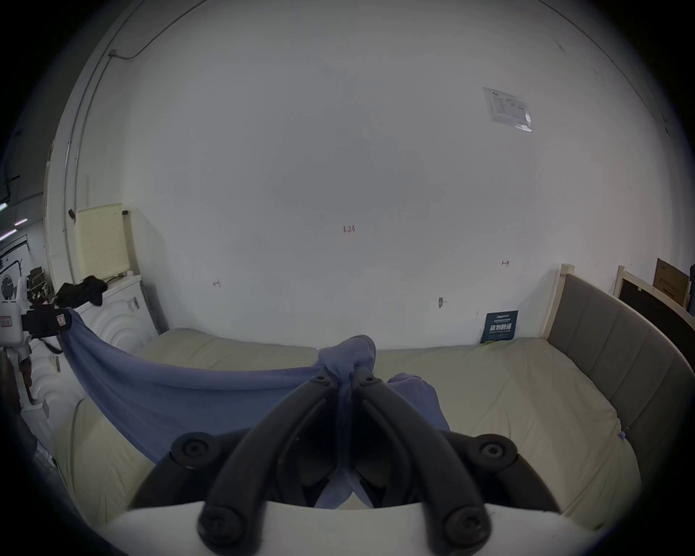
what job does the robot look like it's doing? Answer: spreading out or folding a cloth
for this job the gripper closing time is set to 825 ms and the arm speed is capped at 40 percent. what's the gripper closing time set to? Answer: the gripper closing time is set to 825 ms.
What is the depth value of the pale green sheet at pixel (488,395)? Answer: 46.2cm
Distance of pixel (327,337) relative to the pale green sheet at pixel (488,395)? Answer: 64.9cm
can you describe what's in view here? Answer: a black gripper is holding a piece of blue cloth over a bed with a pale green sheet, and the cloth stretches over to another arm on the left. behind the bed is a plain white wall with a paper stuck up high, and there's a grey padded panel on the right. a small dark sign leans against the wall at the back of the bed.
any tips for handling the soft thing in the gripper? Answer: keep a firm grip on the fabric and move slowly so it doesn't slip out or bunch up.
